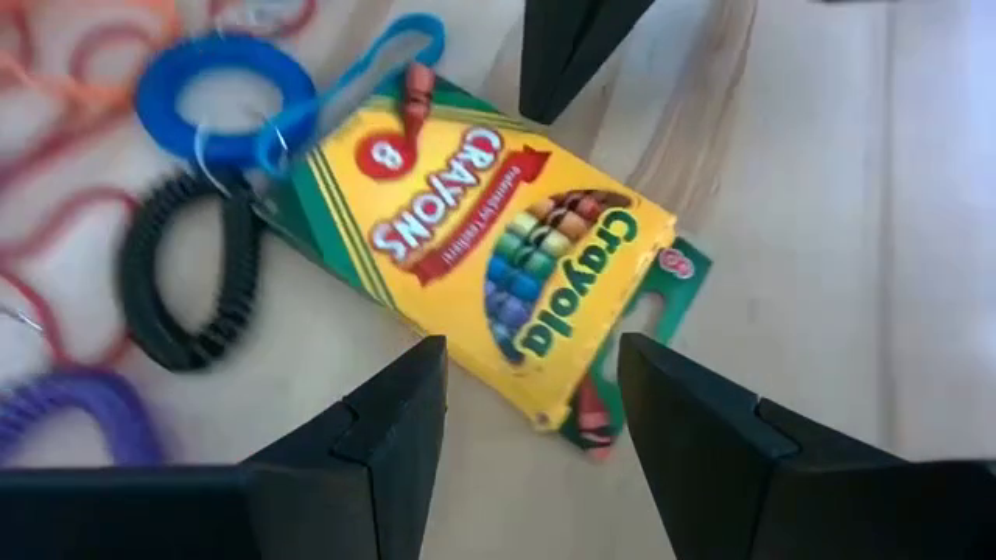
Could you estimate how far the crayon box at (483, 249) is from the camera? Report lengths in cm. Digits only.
14
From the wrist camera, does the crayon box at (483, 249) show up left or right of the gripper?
left
